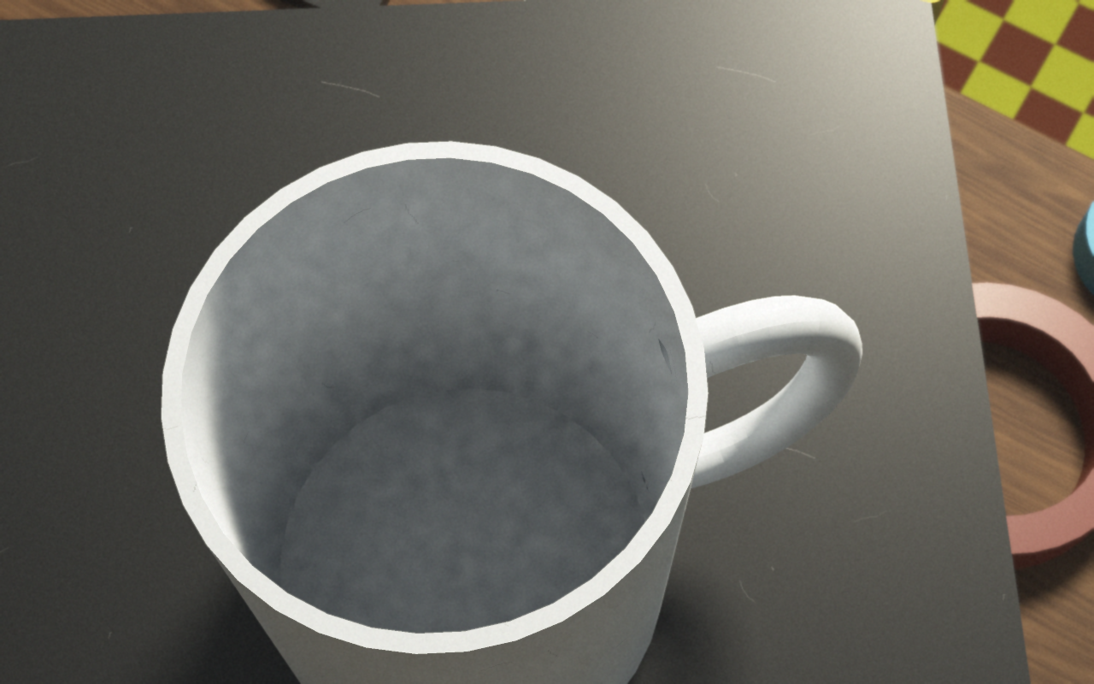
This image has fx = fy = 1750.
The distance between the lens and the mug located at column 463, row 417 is 38.4 centimetres.
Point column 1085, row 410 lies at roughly 64.6 centimetres from the camera.
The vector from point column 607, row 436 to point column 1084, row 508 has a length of 30.1 centimetres.
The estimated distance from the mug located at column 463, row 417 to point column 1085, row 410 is 34.1 centimetres.
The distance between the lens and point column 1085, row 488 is 61.8 centimetres.
